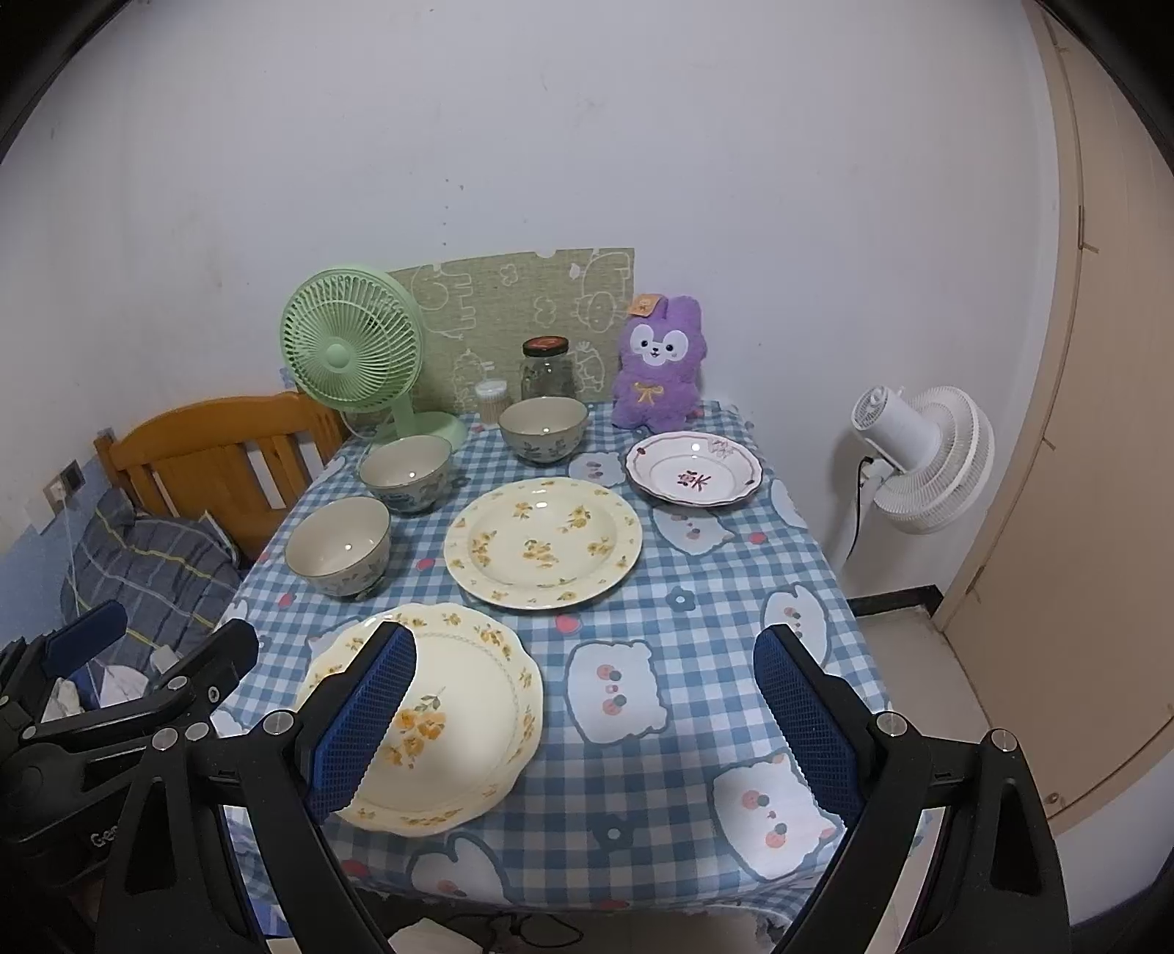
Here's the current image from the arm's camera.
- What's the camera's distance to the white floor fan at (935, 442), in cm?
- 60 centimetres
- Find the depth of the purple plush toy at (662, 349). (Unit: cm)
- 65 centimetres
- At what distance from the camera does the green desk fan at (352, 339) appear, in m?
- 0.49 metres
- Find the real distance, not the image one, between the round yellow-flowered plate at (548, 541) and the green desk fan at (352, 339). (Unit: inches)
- 14 inches
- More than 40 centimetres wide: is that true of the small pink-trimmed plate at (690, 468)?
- no
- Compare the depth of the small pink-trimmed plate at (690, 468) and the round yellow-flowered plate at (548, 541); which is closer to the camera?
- the round yellow-flowered plate
